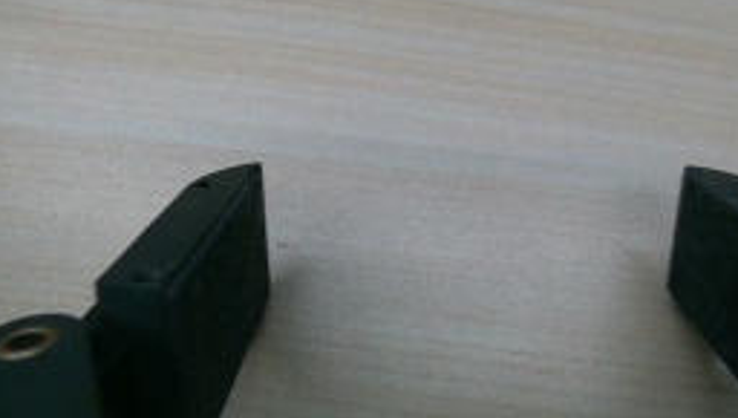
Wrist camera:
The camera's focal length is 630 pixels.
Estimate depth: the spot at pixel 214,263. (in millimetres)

73mm, roughly.

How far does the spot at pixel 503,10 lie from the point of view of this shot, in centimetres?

Roughly 13.2cm.

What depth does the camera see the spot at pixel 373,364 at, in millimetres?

Approximately 102mm.

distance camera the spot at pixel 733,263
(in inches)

Roughly 2.9in.

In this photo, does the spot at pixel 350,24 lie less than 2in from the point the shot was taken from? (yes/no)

No

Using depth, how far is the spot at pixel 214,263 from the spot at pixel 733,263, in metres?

The distance is about 0.062m.

